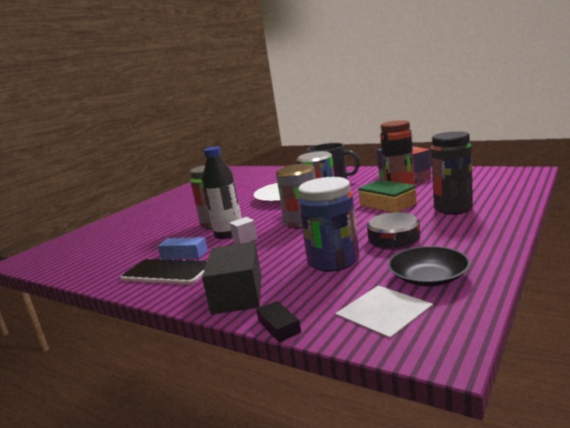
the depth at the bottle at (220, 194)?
87.3 centimetres
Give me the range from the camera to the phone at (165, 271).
77.7 centimetres
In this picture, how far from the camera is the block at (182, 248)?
83.1 centimetres
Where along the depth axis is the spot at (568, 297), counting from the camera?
198.2 centimetres
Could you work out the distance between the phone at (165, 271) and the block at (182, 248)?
6.6 centimetres
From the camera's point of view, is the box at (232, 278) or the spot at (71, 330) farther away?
the spot at (71, 330)
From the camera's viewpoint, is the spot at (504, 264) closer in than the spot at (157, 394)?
yes
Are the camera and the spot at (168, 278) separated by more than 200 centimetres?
no
